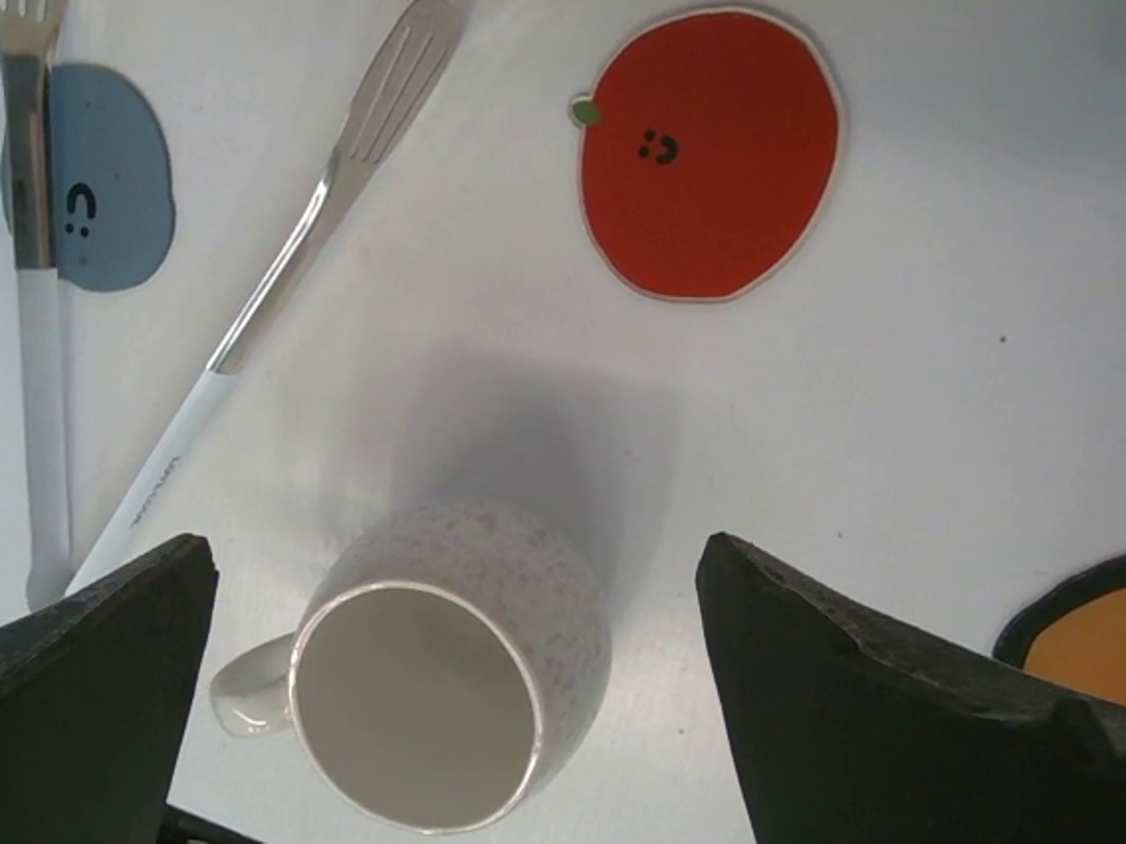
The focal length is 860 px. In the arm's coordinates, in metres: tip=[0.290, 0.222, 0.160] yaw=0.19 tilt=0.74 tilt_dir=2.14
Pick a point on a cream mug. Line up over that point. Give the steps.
Cream mug: at (437, 672)
Spot straight below the gripper: (601, 412)
Gap right in the picture ≈ -0.052 m
Gap up in the picture ≈ -0.096 m
Picture right, in the arm's axes = (cos(yaw), sin(yaw)) = (cos(0.19), sin(0.19)) = (0.982, 0.189)
Picture up, in the arm's axes = (-sin(yaw), cos(yaw)) = (-0.189, 0.982)
Move = gap right × picture right + gap up × picture up = -0.052 × (0.982, 0.189) + (-0.096) × (-0.189, 0.982) = (-0.033, -0.104) m
Target = tip + move = (0.290, 0.222) + (-0.033, -0.104) = (0.257, 0.118) m
Distance to move = √((-0.033)² + (-0.104)²) = 0.109 m
Already lined up (within 0.02 m)? 0.109 ≥ 0.02, so no
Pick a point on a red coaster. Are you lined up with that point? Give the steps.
Red coaster: at (712, 111)
Spot straight below the gripper: (601, 412)
Gap right in the picture ≈ 0.031 m
Gap up in the picture ≈ 0.097 m
Picture right, in the arm's axes = (cos(yaw), sin(yaw)) = (cos(0.19), sin(0.19)) = (0.982, 0.189)
Picture up, in the arm's axes = (-sin(yaw), cos(yaw)) = (-0.189, 0.982)
Move = gap right × picture right + gap up × picture up = 0.031 × (0.982, 0.189) + 0.097 × (-0.189, 0.982) = (0.012, 0.101) m
Target = tip + move = (0.290, 0.222) + (0.012, 0.101) = (0.302, 0.323) m
Distance to move = √(0.012² + 0.101²) = 0.102 m
Lined up (within 0.02 m)? 0.102 ≥ 0.02, so no
